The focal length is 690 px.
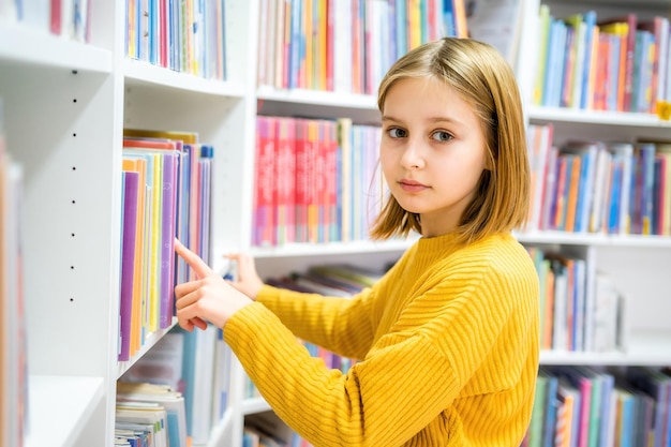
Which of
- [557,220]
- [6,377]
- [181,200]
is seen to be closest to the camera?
[6,377]

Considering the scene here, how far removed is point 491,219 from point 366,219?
25.8 inches

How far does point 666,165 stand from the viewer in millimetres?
1943

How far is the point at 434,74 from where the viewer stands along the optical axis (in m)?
1.05

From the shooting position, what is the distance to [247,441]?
1.69m

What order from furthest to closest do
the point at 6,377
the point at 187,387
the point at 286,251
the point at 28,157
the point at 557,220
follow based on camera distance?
1. the point at 557,220
2. the point at 286,251
3. the point at 187,387
4. the point at 28,157
5. the point at 6,377

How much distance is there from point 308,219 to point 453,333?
0.75 meters

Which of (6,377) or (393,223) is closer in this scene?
(6,377)

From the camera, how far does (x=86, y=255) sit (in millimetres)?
775

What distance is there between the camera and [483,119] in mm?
1075

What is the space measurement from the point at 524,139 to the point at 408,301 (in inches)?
12.9

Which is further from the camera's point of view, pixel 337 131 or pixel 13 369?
pixel 337 131

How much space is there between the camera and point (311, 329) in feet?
4.49

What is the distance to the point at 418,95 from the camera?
3.49 ft

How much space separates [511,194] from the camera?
1.10 meters

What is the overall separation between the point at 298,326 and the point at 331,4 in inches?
30.3

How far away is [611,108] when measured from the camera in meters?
1.89

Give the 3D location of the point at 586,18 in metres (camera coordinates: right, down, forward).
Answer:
(0.68, -0.55, 1.86)

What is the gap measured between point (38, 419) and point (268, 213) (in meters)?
0.93

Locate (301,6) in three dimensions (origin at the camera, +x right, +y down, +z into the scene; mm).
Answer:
(-78, -500, 1586)

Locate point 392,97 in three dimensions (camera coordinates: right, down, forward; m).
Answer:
(0.09, -0.20, 1.11)

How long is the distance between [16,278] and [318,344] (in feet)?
2.96

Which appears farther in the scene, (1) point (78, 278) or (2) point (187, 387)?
(2) point (187, 387)
